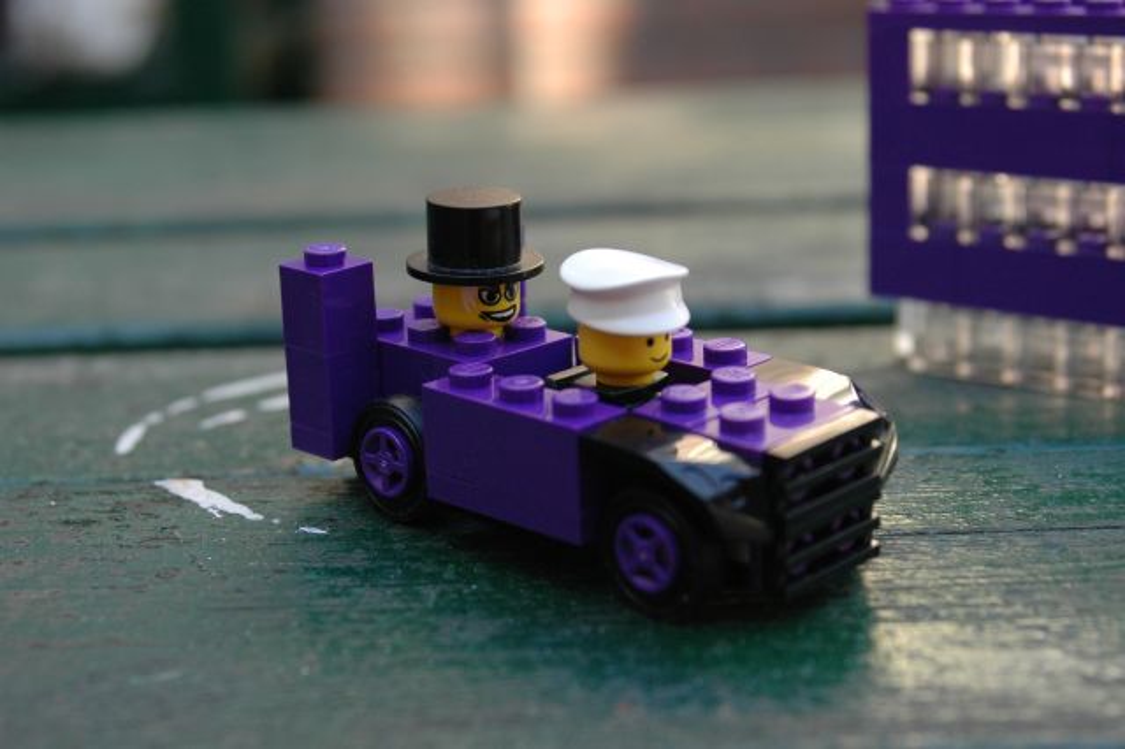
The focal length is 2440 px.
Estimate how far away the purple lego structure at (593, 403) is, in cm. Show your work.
Opposite edges: (278, 290), (876, 511)
Real size ≈ 7.1 cm
Apparent size = sqrt((876 - 278)^2 + (511 - 290)^2) = 638 px
Depth = focal length * real size / apparent size = 2440 * 7.1 / 638 = 27.2 cm
